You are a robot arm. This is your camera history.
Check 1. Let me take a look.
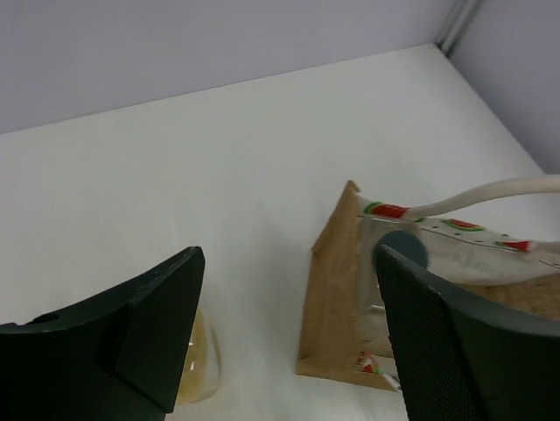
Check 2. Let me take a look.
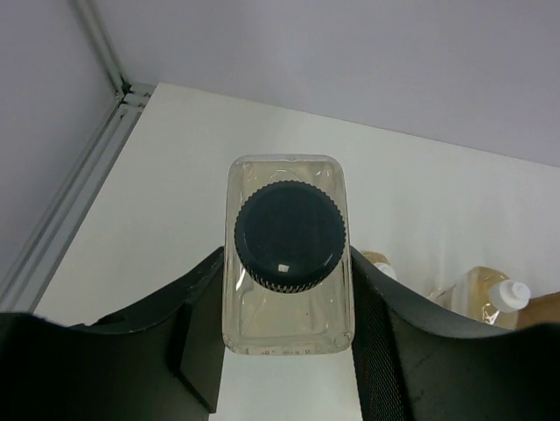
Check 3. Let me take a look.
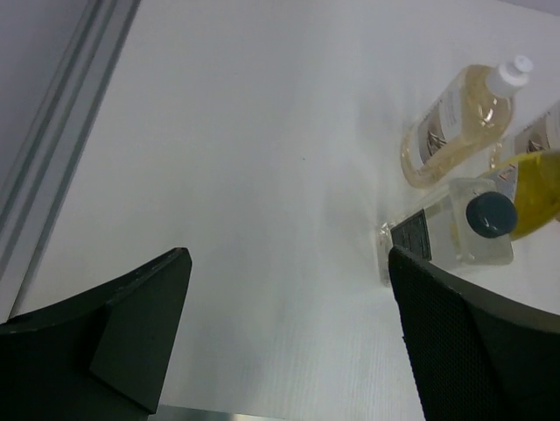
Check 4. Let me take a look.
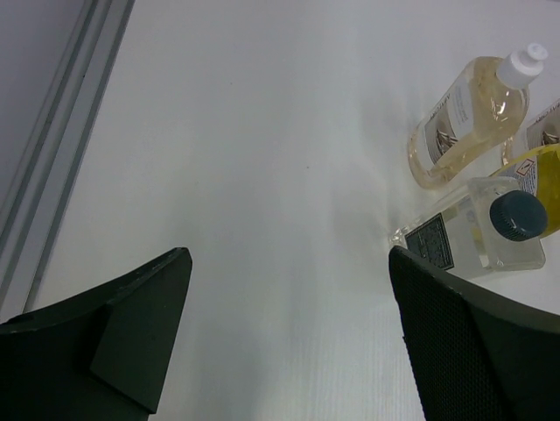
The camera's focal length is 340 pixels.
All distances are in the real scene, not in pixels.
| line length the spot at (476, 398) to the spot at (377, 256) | 13 inches. |
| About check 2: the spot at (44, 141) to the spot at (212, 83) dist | 12 inches. |
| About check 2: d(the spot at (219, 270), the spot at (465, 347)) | 3 inches. |
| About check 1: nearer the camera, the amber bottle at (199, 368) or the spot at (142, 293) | The spot at (142, 293). |
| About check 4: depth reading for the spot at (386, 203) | 17 inches. |
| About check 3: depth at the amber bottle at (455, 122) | 14 inches. |
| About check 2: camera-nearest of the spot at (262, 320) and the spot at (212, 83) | The spot at (262, 320). |
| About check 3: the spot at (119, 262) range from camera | 15 inches. |
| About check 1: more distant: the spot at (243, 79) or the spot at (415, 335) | The spot at (243, 79). |
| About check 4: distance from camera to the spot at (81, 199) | 15 inches. |
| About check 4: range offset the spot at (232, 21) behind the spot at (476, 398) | 17 inches. |
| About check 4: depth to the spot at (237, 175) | 16 inches. |
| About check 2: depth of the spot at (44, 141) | 22 inches. |
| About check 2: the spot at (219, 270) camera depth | 5 inches. |
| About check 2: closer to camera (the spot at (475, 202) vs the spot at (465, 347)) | The spot at (465, 347). |
